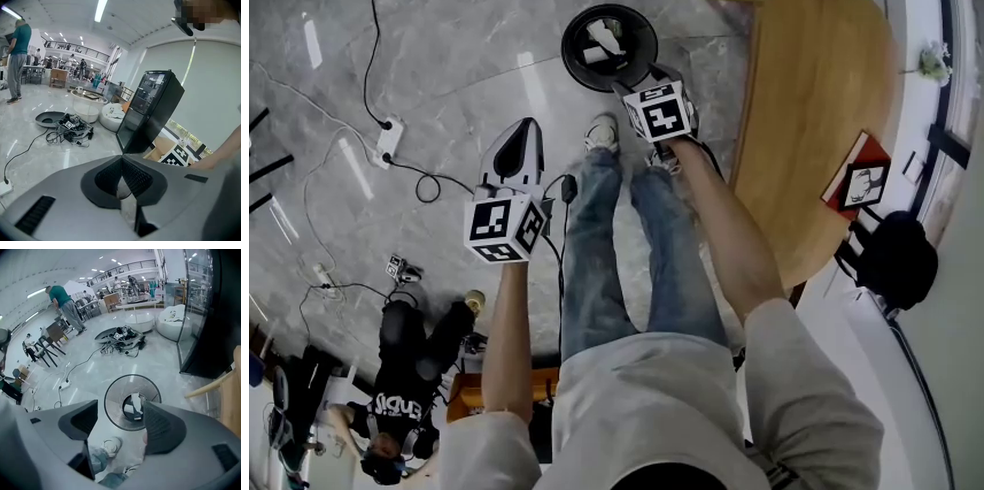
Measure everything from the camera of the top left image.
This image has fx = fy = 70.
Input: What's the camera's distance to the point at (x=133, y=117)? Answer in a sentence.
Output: The scene depth at the point at (x=133, y=117) is 833 millimetres.
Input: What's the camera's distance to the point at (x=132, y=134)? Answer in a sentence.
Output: The scene depth at the point at (x=132, y=134) is 791 millimetres.
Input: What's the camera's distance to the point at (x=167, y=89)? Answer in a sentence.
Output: The scene depth at the point at (x=167, y=89) is 551 millimetres.
